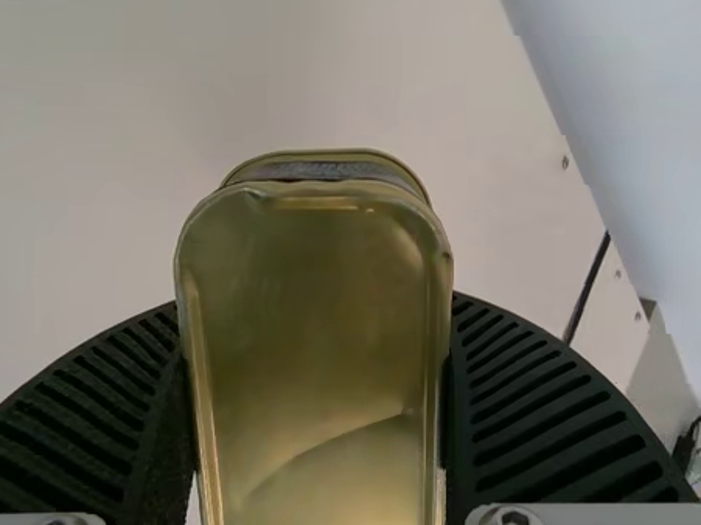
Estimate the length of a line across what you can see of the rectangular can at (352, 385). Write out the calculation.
Actual size: about 4.5 cm
Endpoints: (191, 385), (439, 385)
Apparent size = 439 - 191 = 248 px
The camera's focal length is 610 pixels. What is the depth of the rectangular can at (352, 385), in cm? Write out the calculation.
Distance from the camera = focal length * actual size / apparent size = 610 * 4.5 / 248 = 11.1 cm
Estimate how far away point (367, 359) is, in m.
0.110
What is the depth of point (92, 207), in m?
0.295
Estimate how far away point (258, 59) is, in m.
0.349
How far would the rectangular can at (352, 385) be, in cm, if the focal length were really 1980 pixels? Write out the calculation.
Distance from the camera = focal length * actual size / apparent size = 1980 * 4.5 / 248 = 35.9 cm
